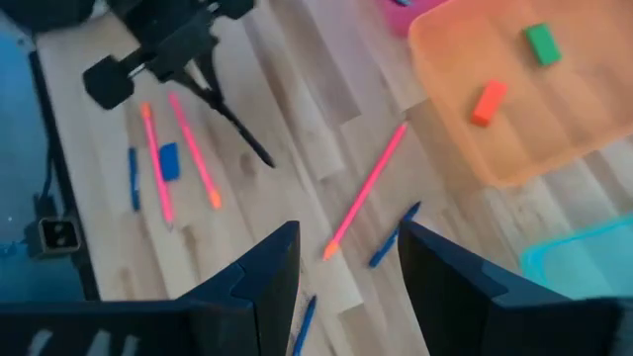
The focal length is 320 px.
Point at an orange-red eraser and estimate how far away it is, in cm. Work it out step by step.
Position in the image: (496, 89)
Edge pixels: (478, 125), (499, 82)
Size in the image = √((499 − 478)² + (125 − 82)²) = 48 px
True size ≈ 5.3 cm
Depth = focal length × true size ÷ size in the image = 320 × 5.3 ÷ 48 = 35.3 cm
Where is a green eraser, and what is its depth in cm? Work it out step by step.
Position in the image: (537, 33)
Edge pixels: (534, 25), (551, 62)
Size in the image = √((551 − 534)² + (62 − 25)²) = 41 px
True size ≈ 4.6 cm
Depth = focal length × true size ÷ size in the image = 320 × 4.6 ÷ 41 = 35.9 cm
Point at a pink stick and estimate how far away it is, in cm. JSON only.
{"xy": [145, 110], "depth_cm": 44.1}
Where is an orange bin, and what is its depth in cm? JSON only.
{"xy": [564, 115], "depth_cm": 33.5}
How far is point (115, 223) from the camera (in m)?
0.423
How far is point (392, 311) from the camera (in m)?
0.341
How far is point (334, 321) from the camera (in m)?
0.351
